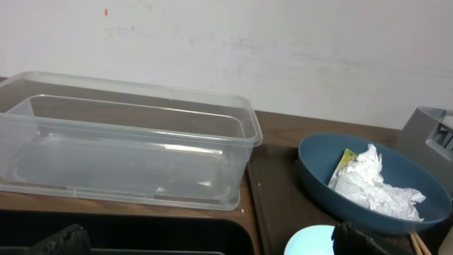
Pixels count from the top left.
pre-approach TCP alignment for the black tray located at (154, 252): 55 millimeters left, 144 millimeters down
the black tray depth (from camera): 266 millimeters
